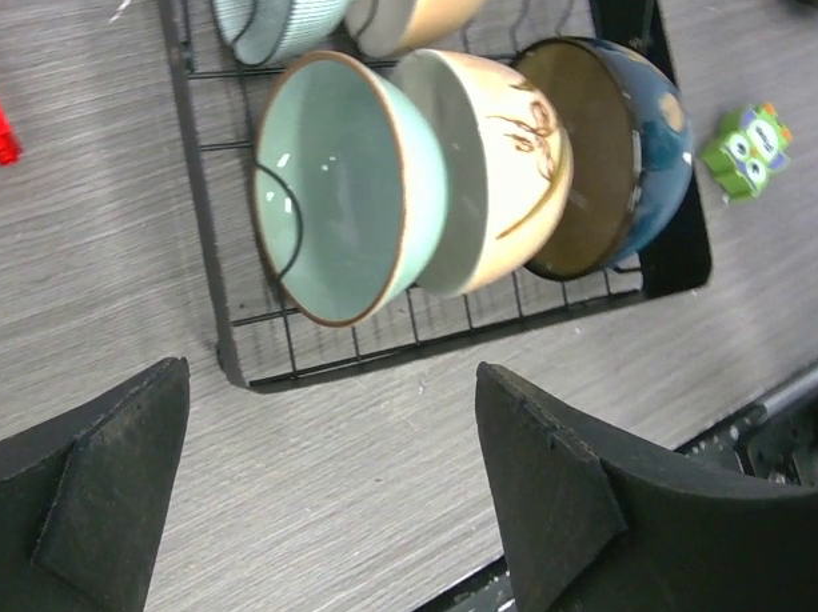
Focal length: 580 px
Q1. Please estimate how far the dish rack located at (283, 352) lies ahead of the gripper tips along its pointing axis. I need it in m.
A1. Approx. 0.101 meters.

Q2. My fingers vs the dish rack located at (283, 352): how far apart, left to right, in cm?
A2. That's 2.9 centimeters left.

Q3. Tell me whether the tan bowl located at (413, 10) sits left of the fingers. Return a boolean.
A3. false

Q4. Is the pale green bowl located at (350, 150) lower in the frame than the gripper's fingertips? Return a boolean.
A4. False.

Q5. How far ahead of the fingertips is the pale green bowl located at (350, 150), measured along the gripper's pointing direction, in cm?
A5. Around 14.8 centimeters forward.

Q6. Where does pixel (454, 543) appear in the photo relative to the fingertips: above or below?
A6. In the photo, pixel (454, 543) is below the fingertips.

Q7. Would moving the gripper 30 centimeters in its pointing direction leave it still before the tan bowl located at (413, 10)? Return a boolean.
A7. false

